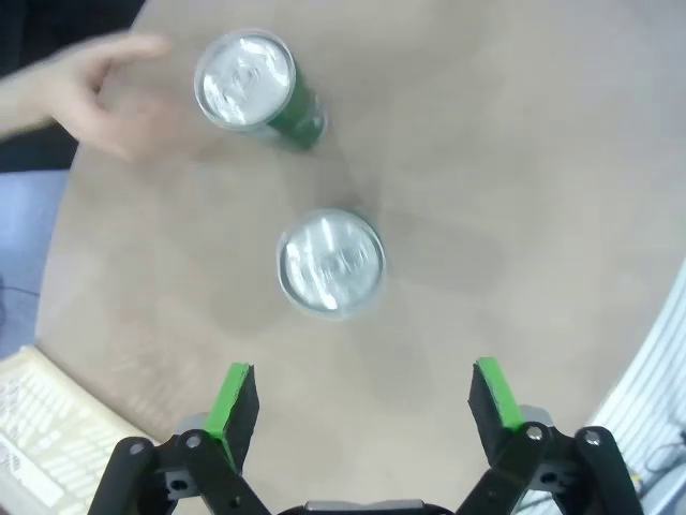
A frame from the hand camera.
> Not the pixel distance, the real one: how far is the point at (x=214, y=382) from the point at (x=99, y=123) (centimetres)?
25.1 cm
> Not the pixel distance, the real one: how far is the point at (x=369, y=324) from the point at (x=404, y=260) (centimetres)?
6.2 cm
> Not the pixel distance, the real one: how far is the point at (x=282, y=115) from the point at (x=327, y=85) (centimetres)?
12.8 cm
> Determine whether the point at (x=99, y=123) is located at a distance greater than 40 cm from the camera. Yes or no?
no
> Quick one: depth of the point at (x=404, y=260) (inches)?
12.3 in
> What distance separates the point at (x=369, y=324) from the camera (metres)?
0.325 m
